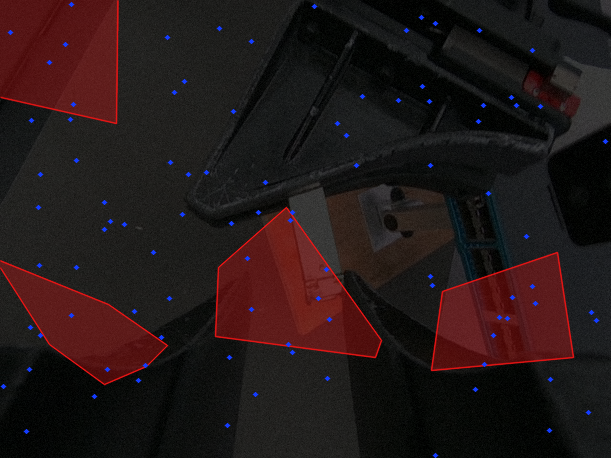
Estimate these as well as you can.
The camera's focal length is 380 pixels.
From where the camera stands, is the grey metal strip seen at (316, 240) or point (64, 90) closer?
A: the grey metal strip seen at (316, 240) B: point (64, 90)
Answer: A: the grey metal strip seen at (316, 240)
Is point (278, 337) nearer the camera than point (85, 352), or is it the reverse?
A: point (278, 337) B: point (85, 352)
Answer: B: point (85, 352)
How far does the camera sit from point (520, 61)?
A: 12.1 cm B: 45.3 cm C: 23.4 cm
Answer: A: 12.1 cm
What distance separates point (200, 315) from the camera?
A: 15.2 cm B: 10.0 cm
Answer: B: 10.0 cm
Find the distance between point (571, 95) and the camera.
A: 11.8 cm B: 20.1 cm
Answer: A: 11.8 cm
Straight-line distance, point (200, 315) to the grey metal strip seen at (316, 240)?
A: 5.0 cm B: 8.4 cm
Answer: A: 5.0 cm
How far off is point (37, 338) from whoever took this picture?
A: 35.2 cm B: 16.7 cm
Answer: A: 35.2 cm
